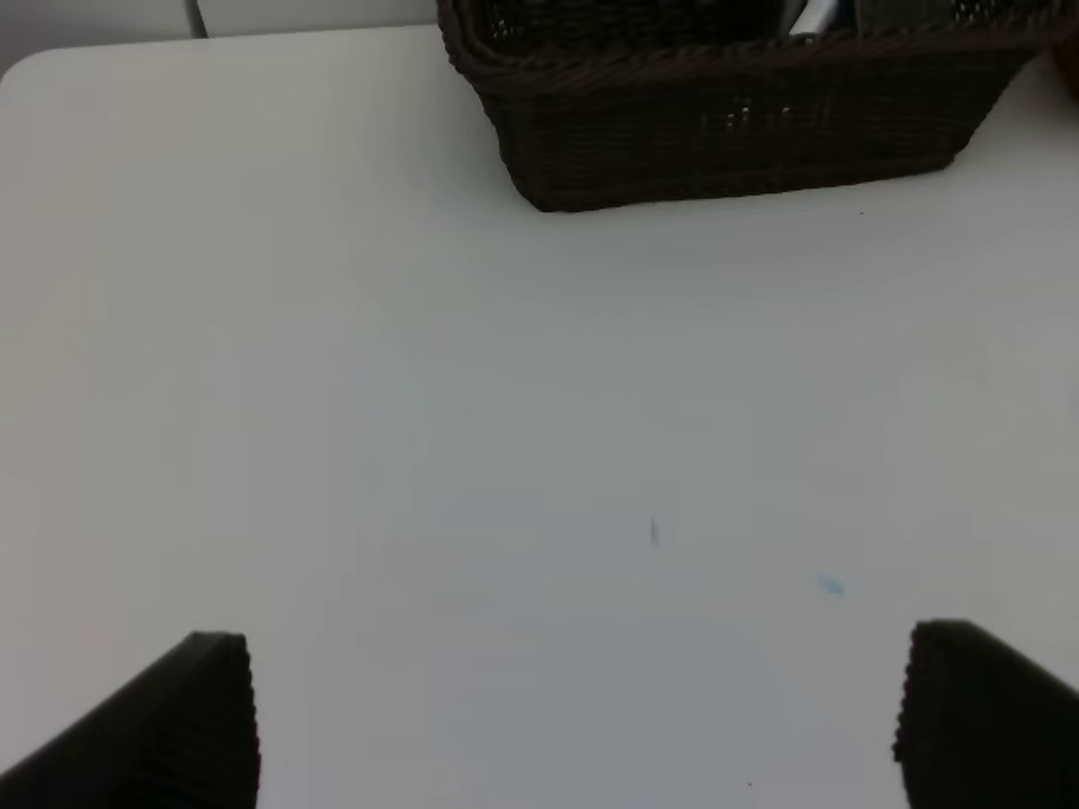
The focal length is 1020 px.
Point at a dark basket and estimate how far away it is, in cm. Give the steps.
Location: (616, 105)
Edges: (484, 105), (992, 105)
Apparent span = 992 - 484 = 508 px
Real span ~ 25.1 cm
Depth = focal length * real span / apparent span = 1020 * 25.1 / 508 = 50.4 cm
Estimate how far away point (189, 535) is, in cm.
42.4
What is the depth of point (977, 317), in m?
0.50
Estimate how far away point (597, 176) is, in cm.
51.4
